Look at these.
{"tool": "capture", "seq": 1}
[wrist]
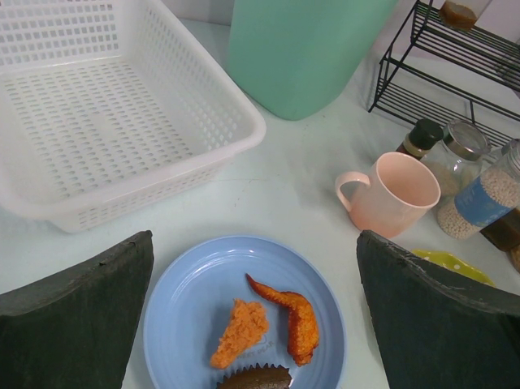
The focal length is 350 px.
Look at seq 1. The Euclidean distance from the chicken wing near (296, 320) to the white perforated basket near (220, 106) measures 26.2cm.
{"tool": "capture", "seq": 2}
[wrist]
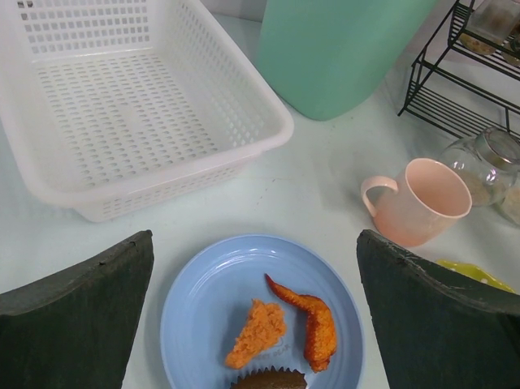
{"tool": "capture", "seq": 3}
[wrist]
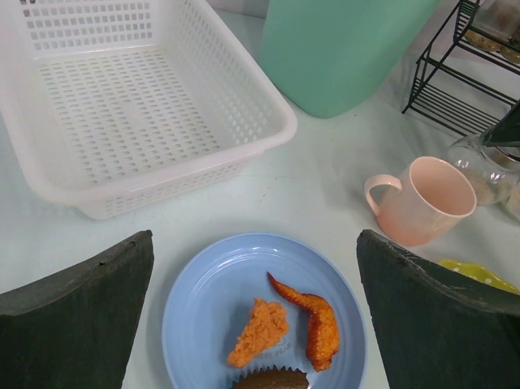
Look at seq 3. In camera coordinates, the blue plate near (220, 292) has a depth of 35.6cm.
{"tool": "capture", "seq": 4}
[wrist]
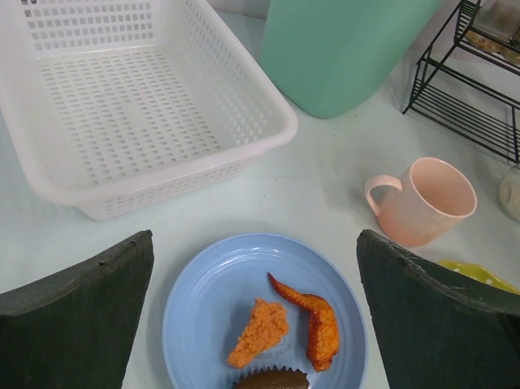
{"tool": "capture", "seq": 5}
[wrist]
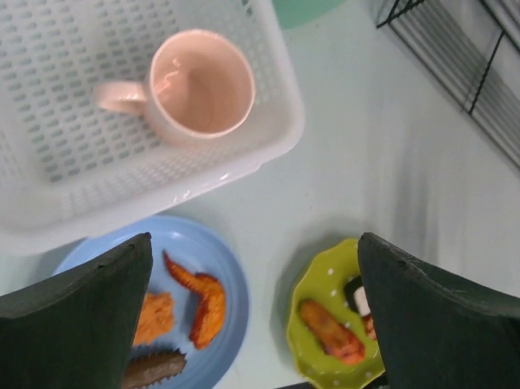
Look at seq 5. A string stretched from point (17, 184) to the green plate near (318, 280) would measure 33.0cm.
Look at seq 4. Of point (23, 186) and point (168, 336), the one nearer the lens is point (168, 336).
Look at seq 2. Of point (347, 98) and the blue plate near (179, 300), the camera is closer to the blue plate near (179, 300).
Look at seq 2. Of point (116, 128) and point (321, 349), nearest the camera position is point (321, 349).
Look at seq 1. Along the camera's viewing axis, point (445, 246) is 50.0cm out.
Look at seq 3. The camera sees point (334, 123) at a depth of 56.0cm.
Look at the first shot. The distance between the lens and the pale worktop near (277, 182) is 48.7cm.
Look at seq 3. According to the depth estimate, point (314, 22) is 45.0cm from the camera.
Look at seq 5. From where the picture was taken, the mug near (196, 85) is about 36.5cm away.
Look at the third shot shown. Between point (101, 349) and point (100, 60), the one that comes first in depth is point (101, 349).
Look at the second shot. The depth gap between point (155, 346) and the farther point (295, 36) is 16.3cm.
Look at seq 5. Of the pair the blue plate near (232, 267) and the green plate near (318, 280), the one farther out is the green plate.
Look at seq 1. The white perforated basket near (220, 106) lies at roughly 42.8cm from the camera.
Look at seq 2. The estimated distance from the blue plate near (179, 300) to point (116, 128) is 24.3cm.
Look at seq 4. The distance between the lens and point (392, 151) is 55.6cm.
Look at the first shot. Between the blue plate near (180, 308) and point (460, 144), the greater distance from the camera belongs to point (460, 144).
